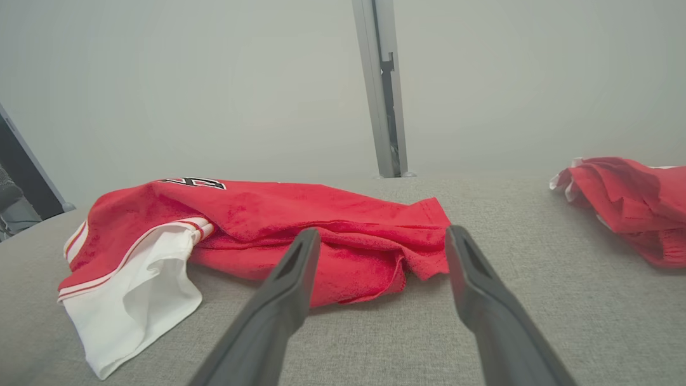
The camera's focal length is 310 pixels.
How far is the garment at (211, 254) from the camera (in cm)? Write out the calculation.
Real size ≈ 31.3 cm
Edge pixels: (58, 300), (389, 202)
Size in pixels = √((389 − 58)² + (300 − 202)²) = 345 px
Depth = focal length × real size ÷ size in pixels = 310 × 31.3 ÷ 345 = 28.1 cm
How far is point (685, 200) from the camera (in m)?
0.20
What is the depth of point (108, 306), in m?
0.25
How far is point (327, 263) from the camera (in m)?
0.22
